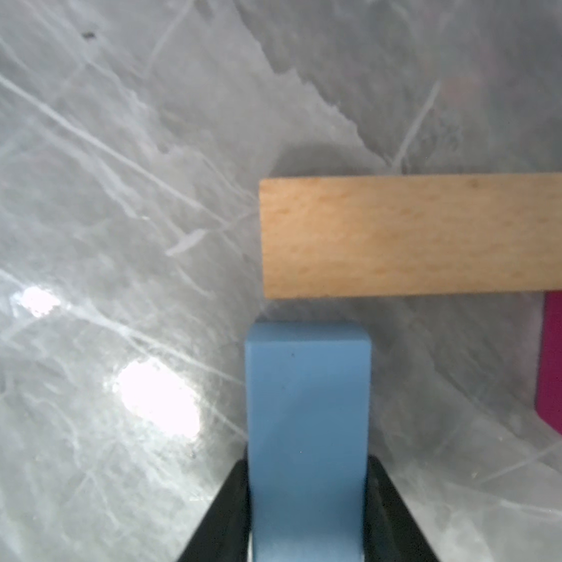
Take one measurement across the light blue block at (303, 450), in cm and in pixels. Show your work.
Physical size ≈ 2.8 cm
Opposite edges: (248, 450), (366, 450)
Size in the image = 366 - 248 = 118 px
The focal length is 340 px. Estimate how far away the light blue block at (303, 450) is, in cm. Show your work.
Depth = focal length · physical size / size in the image = 340 · 2.8 / 118 = 8.1 cm
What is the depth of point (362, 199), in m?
0.07
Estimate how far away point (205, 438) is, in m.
0.09
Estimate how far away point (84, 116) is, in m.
0.08
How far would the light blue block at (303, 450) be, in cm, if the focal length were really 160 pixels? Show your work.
Depth = focal length · physical size / size in the image = 160 · 2.8 / 118 = 3.8 cm
